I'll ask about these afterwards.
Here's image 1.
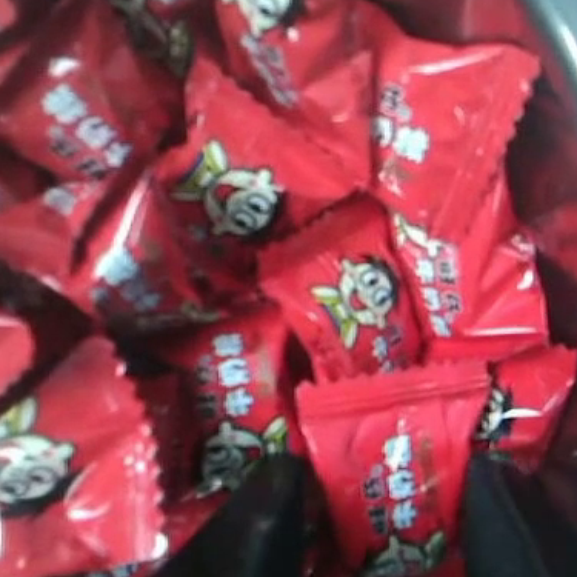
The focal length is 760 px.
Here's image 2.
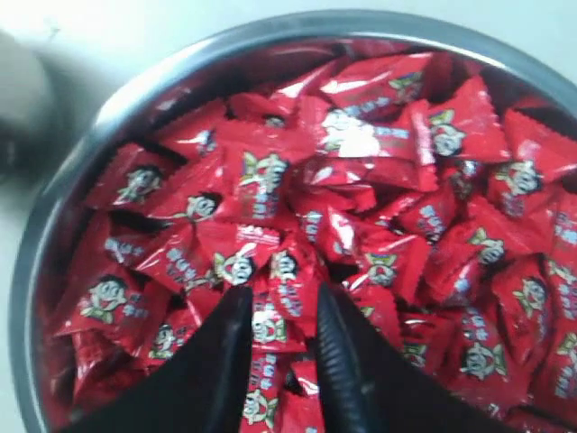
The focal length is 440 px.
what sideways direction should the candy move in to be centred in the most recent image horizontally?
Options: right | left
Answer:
right
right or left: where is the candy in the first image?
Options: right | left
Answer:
right
